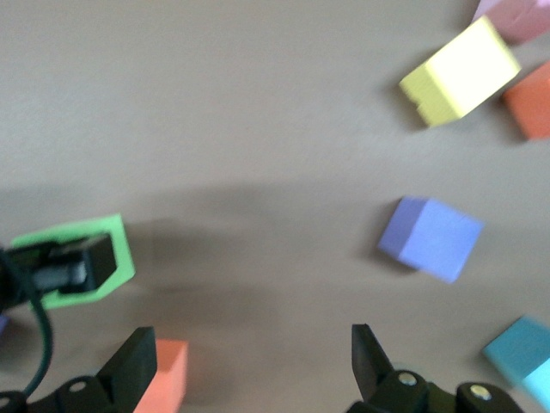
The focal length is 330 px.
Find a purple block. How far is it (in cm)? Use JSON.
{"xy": [430, 237], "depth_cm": 29.8}
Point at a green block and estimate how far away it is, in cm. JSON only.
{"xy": [112, 225], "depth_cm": 35.1}
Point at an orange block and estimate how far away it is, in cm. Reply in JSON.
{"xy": [163, 397], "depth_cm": 30.2}
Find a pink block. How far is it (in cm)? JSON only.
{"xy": [520, 21], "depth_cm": 31.5}
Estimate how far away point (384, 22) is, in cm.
34.1
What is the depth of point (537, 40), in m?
0.349
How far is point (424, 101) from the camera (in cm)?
32.9
